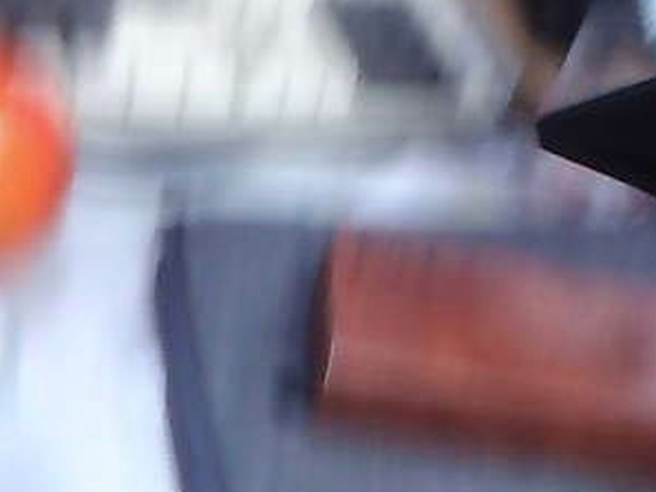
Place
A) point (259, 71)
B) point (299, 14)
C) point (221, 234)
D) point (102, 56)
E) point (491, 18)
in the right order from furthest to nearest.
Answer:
point (491, 18) → point (299, 14) → point (259, 71) → point (102, 56) → point (221, 234)

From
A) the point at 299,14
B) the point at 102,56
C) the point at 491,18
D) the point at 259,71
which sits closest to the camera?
the point at 102,56

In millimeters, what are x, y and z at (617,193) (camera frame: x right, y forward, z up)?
(138, 479, 25)

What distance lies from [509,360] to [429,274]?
1.64 inches

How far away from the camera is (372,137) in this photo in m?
0.489

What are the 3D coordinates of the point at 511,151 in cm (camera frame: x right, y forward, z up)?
(9.5, 51.8, 4.9)

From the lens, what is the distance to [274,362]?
0.339m

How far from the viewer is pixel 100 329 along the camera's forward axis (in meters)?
0.360

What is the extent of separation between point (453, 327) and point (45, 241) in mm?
160

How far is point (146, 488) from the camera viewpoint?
32.1cm

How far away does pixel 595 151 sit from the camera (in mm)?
335

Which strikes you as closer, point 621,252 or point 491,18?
point 621,252

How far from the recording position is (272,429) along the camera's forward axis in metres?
0.320

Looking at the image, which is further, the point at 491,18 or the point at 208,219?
the point at 491,18

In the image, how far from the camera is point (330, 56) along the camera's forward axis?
0.472 m

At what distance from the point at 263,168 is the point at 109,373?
138 mm

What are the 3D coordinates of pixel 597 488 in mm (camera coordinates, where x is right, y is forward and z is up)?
(93, 340, -84)

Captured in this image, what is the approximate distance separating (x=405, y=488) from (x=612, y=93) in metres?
0.145

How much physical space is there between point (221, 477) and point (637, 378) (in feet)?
0.467

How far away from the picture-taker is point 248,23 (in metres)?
0.461

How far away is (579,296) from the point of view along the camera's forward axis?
0.357 meters

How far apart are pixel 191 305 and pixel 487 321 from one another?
0.333 ft
